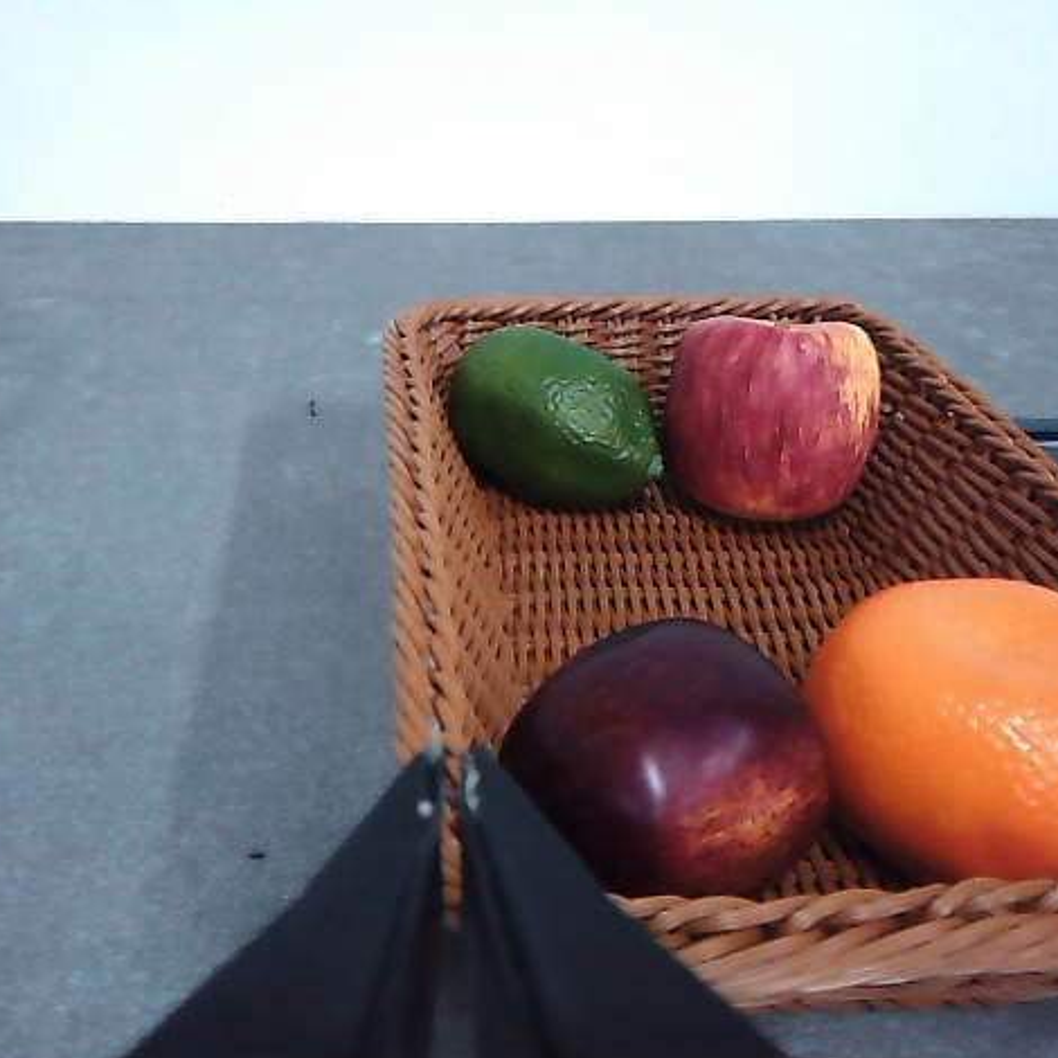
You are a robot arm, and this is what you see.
Question: What distance is the green fruit from the camera at?
(1) 34.8 centimeters (2) 18.1 centimeters (3) 67.1 centimeters
Answer: (1) 34.8 centimeters

Question: How long is the green fruit please?
(1) 4.0 centimeters (2) 8.2 centimeters (3) 16.9 centimeters (4) 2.0 centimeters
Answer: (2) 8.2 centimeters

Question: What's the length of the vector from the green fruit @ [552, 413] to the dark red apple @ [671, 752]?
(1) 10.1 centimeters (2) 17.2 centimeters
Answer: (2) 17.2 centimeters

Question: Estimate depth: the dark red apple.
(1) 19.8 centimeters (2) 36.5 centimeters
Answer: (1) 19.8 centimeters

Question: In this image, is the green fruit narrower than 2 centimeters?
(1) No (2) Yes
Answer: (1) No

